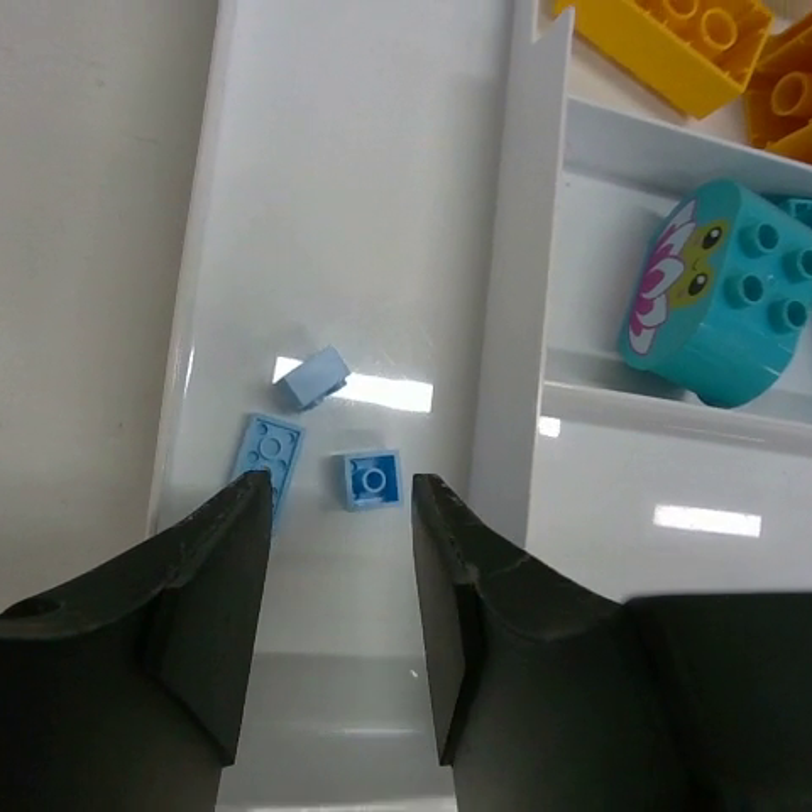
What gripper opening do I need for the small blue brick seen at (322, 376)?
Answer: Around 1.1cm
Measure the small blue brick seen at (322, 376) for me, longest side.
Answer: Around 1.7cm
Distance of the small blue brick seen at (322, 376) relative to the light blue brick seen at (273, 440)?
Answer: Around 2.4cm
